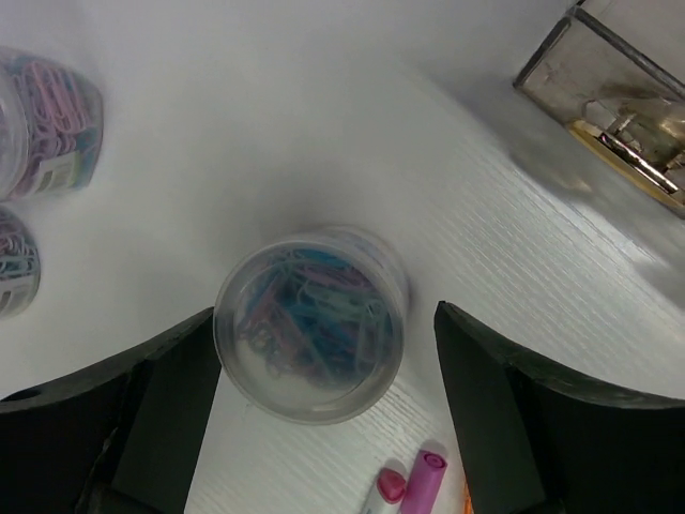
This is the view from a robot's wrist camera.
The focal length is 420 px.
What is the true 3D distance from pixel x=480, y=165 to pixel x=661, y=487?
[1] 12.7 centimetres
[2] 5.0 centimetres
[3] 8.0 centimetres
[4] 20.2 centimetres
1
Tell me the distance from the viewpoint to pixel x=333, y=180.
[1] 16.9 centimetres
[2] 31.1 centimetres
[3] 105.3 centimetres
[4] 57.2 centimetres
1
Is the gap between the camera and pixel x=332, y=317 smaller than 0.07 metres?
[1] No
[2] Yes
1
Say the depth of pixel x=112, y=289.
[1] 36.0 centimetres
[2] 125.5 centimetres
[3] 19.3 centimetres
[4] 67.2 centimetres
3
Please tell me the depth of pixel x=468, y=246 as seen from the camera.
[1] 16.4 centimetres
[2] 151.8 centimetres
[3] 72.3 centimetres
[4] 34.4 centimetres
1
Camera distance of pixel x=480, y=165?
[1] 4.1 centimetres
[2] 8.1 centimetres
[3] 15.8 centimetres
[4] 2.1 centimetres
3
